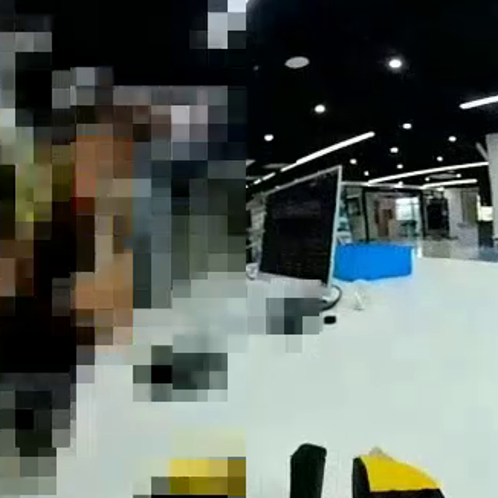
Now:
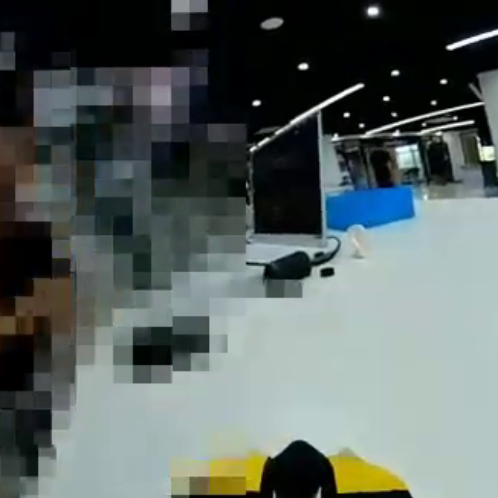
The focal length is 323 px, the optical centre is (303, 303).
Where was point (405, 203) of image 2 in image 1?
[404, 260]
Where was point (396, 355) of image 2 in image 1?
[396, 402]
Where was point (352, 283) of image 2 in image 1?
[353, 331]
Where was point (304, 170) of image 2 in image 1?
[319, 219]
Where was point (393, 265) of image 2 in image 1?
[392, 320]
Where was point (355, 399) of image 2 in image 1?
[360, 436]
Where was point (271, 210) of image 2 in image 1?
[279, 251]
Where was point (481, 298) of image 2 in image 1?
[472, 358]
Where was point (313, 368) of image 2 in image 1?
[322, 407]
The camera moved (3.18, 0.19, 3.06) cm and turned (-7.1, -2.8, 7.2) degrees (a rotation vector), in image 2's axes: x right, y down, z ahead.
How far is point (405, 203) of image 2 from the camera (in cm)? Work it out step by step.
Same point in image 1: (404, 260)
Lens distortion: too large to triangulate
Depth ≈ 80.9 cm
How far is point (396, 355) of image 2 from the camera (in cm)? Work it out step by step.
Same point in image 1: (396, 402)
Lens distortion: too large to triangulate
Depth ≈ 24.5 cm
